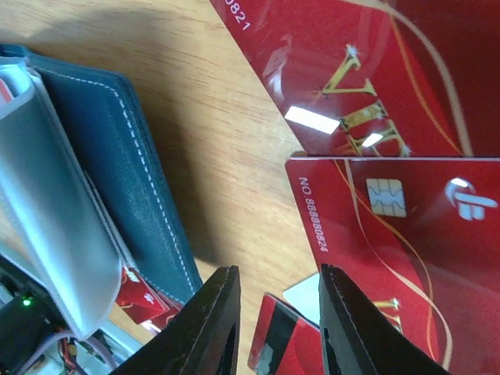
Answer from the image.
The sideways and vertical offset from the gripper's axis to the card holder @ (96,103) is 5.1 cm left and 4.5 cm up.
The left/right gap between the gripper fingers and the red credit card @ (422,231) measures 3.5 cm right.
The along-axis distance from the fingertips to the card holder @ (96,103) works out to 2.2 cm.
